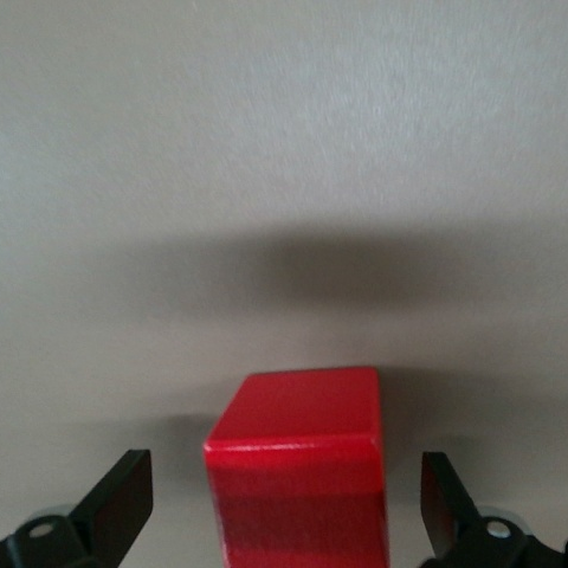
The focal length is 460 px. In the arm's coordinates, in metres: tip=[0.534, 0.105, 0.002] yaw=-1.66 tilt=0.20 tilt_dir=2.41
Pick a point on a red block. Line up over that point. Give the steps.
Red block: at (297, 472)
Going straight down, the gripper lands at: (288, 462)
Error right in the image ≈ 0.010 m
Error up in the image ≈ 0.025 m, ignoring height (the point only appears below the landing spot because of the viewpoint)
Image right, in the arm's axes = (cos(yaw), sin(yaw)) = (cos(-1.66), sin(-1.66)) = (-0.089, -0.996)
Image up, in the arm's axes = (-sin(yaw), cos(yaw)) = (0.996, -0.089)
Move = error right × image right + error up × image up = 0.010 × (-0.089, -0.996) + 0.025 × (0.996, -0.089) = (0.024, -0.012) m
Target = tip + move = (0.534, 0.105) + (0.024, -0.012) = (0.558, 0.093) m
Length of the move = √(0.024² + (-0.012)²) = 0.027 m
Lined up before the move (within 0.02 m)? 0.027 ≥ 0.02, so no
